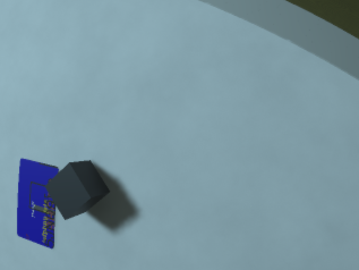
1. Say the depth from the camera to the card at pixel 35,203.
approximately 310 mm
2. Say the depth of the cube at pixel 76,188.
approximately 257 mm
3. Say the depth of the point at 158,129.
approximately 276 mm
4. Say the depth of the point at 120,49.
approximately 288 mm
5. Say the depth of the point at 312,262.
approximately 237 mm
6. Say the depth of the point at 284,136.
approximately 247 mm
